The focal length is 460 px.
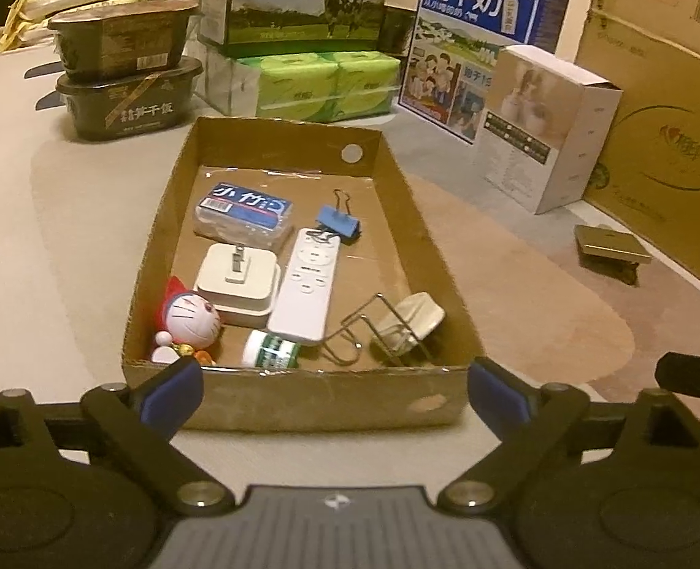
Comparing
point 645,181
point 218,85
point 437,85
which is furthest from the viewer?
point 437,85

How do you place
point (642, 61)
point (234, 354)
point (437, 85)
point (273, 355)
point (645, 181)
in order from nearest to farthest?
point (273, 355), point (234, 354), point (642, 61), point (645, 181), point (437, 85)

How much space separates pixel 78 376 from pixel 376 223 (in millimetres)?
321

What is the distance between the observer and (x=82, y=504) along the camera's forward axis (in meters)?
0.053

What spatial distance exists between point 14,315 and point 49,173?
0.235 meters

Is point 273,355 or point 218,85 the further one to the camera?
point 218,85

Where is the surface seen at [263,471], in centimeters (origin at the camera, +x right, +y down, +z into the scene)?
(-5.2, 11.4, 26.0)

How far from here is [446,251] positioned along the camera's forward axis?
1.513ft

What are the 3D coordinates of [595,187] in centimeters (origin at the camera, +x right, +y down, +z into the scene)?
(37.0, -13.9, 60.6)

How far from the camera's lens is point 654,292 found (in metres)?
0.475

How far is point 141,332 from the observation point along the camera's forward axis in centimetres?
26.1

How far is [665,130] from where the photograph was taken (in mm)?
484

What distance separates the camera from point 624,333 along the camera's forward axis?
40.8 centimetres

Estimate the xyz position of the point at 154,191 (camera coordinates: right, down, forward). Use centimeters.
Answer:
(-21.2, -9.9, 45.9)

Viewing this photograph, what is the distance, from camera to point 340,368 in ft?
1.079

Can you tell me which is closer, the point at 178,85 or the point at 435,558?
the point at 435,558

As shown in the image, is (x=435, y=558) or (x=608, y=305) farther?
(x=608, y=305)

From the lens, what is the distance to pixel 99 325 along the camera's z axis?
0.316 metres

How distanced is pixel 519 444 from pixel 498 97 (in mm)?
565

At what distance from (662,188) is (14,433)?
693 mm

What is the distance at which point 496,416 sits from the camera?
0.393 ft

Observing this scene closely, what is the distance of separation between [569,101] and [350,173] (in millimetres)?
280

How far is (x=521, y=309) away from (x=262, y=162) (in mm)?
325
